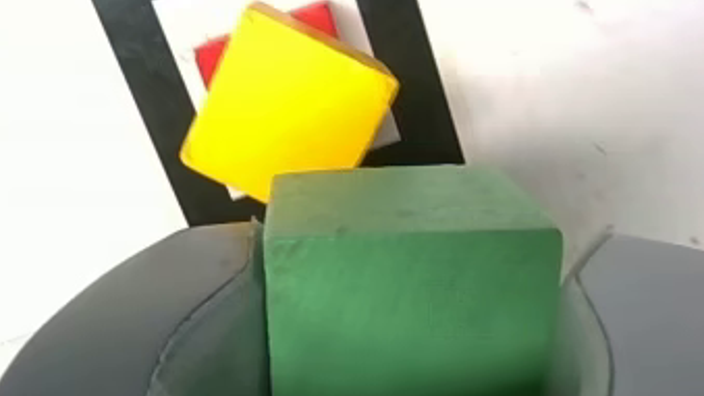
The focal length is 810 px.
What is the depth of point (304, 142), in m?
0.200
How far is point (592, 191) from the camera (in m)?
0.278
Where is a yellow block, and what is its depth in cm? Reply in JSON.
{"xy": [300, 100], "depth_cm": 19.6}
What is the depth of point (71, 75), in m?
0.271
